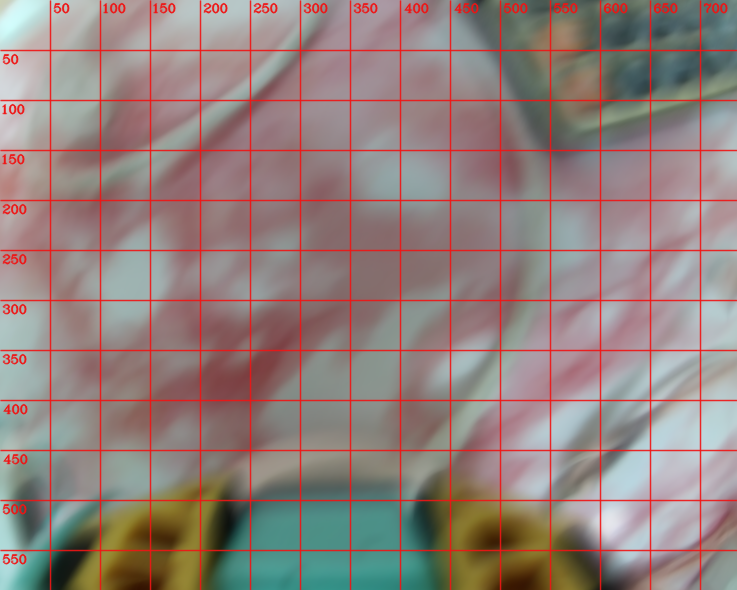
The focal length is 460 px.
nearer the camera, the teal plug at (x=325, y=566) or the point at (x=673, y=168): teal plug at (x=325, y=566)
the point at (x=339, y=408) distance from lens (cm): 15.5
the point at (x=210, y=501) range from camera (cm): 7.5
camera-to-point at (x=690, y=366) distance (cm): 13.7
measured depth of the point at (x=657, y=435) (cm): 14.0
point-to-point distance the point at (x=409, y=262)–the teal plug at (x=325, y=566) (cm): 10.6
